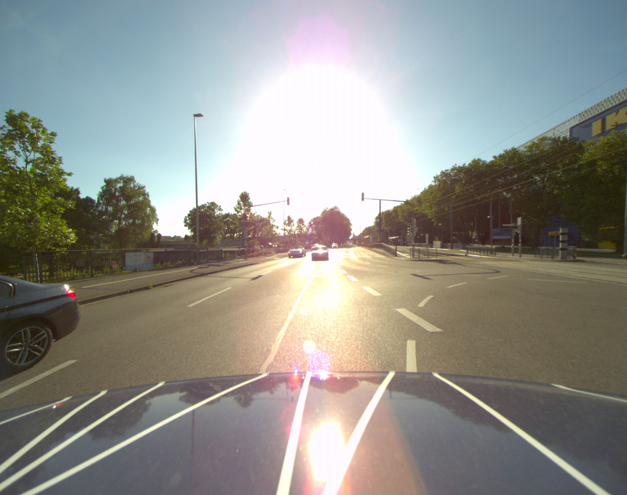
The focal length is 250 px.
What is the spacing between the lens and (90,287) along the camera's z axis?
31.1ft

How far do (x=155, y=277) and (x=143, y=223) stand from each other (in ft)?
126

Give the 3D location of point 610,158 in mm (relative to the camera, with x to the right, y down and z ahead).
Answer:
(37841, -11349, 32127)

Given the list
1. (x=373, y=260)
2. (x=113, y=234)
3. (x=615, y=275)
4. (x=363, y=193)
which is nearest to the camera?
(x=615, y=275)

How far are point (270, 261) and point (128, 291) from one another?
15.8 meters

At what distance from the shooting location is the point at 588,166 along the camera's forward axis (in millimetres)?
35046

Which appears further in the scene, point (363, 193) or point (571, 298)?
point (363, 193)

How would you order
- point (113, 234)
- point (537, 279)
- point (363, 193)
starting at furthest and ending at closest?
point (113, 234), point (363, 193), point (537, 279)

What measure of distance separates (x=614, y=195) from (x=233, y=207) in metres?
49.5

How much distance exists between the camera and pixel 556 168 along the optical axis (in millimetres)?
43946

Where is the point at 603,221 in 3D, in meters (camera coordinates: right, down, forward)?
(38.13, -3.42, 33.09)

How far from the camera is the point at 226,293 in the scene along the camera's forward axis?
28.6ft

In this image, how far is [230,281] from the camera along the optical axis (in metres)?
11.8

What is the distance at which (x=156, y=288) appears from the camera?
983 cm

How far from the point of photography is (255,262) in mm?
23614

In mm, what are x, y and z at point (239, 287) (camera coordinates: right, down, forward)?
(-3042, 1639, 9967)

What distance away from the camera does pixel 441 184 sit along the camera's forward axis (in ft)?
207

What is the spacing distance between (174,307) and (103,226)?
4751cm

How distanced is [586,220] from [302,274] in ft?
141

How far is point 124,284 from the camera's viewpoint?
10.5m

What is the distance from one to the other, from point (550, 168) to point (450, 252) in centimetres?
2656

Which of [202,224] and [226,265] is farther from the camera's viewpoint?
[202,224]

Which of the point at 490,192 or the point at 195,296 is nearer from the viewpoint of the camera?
the point at 195,296
